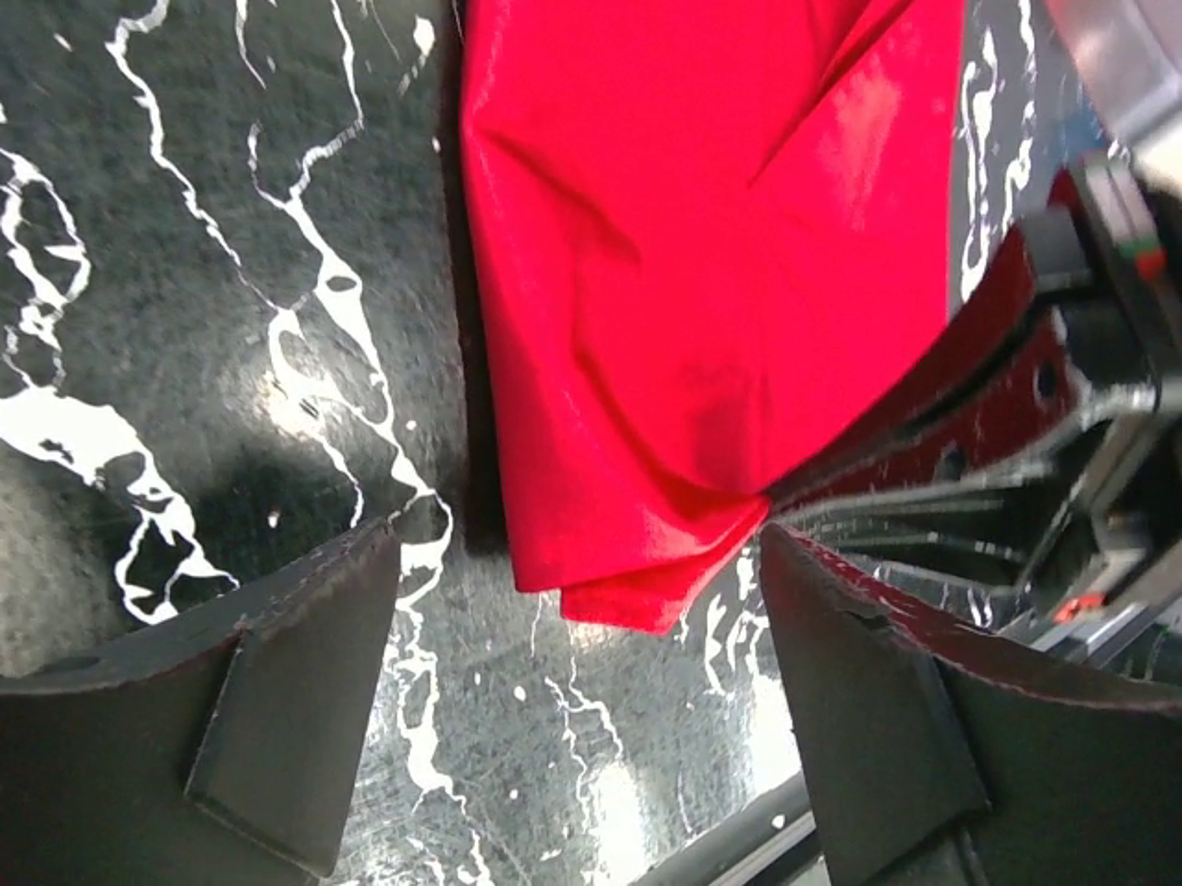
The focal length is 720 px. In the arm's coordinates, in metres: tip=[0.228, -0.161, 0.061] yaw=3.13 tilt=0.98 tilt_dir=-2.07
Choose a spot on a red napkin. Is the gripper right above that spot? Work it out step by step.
Red napkin: at (708, 183)
Spot straight below the gripper: (471, 513)
Offset right in the image ≈ 0.075 m
Offset up in the image ≈ 0.101 m
Image right, in the arm's axes = (cos(yaw), sin(yaw)) = (cos(3.13), sin(3.13)) = (-1.000, 0.012)
Image up, in the arm's axes = (-sin(yaw), cos(yaw)) = (-0.012, -1.000)
Move = offset right * image right + offset up * image up = 0.075 * (-1.000, 0.012) + 0.101 * (-0.012, -1.000) = (-0.076, -0.100) m
Target = tip + move = (0.228, -0.161) + (-0.076, -0.100) = (0.152, -0.261) m
Length of the move = sqrt((-0.076)^2 + (-0.100)^2) = 0.126 m
Lined up (within 0.02 m)? 0.126 >= 0.02, so no
